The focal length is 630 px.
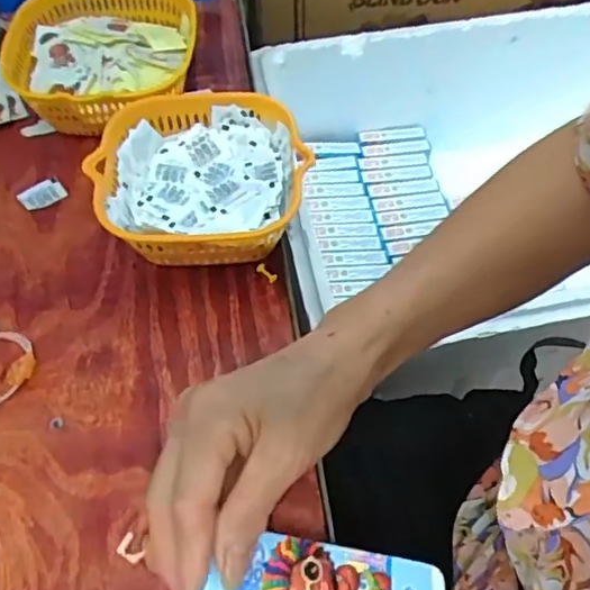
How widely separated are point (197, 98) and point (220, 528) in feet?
1.040

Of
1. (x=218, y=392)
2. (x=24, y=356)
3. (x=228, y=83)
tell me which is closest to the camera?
(x=218, y=392)

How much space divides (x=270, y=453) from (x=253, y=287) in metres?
0.194

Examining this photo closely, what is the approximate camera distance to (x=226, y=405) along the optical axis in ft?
0.895

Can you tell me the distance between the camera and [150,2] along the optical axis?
55.7cm

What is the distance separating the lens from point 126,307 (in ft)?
1.464

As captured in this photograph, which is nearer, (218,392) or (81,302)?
(218,392)

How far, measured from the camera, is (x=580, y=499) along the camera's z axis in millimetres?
219

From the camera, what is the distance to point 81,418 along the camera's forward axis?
396 millimetres

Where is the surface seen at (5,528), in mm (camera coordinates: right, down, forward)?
(-165, 133, 358)

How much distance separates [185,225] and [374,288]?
16.5 centimetres

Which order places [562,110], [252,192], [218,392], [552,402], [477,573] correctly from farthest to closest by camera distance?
[562,110]
[252,192]
[477,573]
[218,392]
[552,402]

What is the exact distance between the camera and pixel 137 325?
434mm

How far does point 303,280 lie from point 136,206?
0.545ft

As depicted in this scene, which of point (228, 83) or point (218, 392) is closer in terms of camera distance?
point (218, 392)

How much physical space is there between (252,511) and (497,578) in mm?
167

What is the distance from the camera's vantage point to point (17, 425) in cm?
39.2

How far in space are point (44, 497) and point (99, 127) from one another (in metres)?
0.295

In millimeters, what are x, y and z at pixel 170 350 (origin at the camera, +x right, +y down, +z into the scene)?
(-84, 37, 423)

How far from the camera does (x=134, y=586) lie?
1.111 ft

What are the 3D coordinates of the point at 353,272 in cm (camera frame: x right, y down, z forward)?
(6.8, -2.6, 72.7)

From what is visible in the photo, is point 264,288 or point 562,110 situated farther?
point 562,110

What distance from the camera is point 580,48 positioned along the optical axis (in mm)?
775
